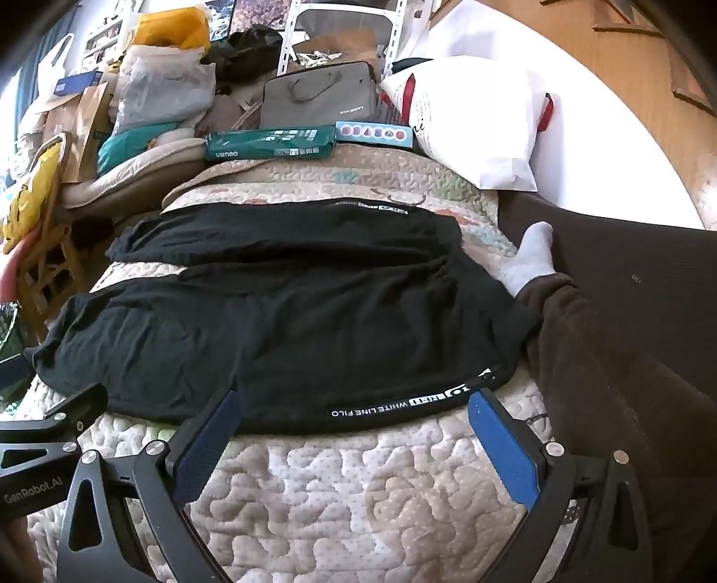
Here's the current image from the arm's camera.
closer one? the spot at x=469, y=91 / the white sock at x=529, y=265 The white sock at x=529, y=265.
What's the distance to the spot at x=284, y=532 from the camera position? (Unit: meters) Approximately 0.11 meters.
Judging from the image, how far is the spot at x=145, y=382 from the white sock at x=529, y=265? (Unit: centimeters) Approximately 41 centimeters.
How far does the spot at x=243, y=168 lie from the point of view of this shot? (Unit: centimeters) Approximately 55 centimeters.
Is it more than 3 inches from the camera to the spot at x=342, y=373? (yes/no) Yes.
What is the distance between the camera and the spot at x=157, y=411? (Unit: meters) Approximately 0.14 meters.
